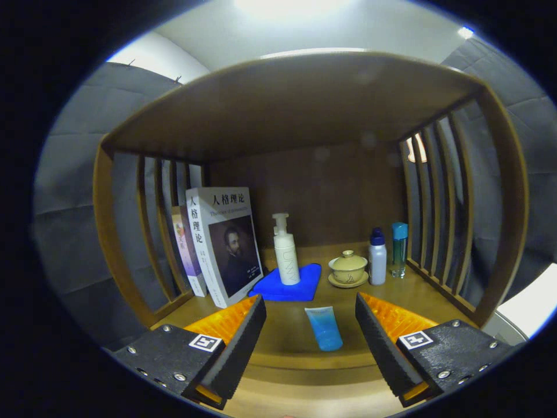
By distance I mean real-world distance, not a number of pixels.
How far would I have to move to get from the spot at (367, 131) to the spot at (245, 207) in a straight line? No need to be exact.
33 cm

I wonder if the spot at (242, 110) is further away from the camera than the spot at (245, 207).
no

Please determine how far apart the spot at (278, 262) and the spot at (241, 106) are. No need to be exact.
34 cm

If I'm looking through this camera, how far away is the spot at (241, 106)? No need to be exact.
21 cm

